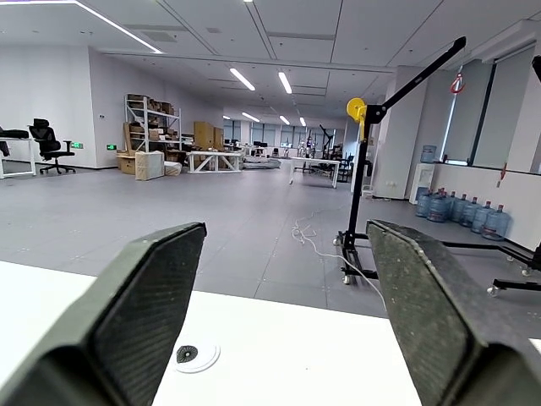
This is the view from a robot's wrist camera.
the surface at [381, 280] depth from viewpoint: 8.9 centimeters
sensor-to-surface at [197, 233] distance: 9.5 centimeters
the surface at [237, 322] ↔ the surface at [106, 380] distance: 37.6 centimeters
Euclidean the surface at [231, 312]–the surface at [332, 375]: 18.2 centimeters
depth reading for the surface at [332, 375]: 32.8 centimeters
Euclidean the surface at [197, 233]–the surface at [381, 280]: 6.8 centimeters
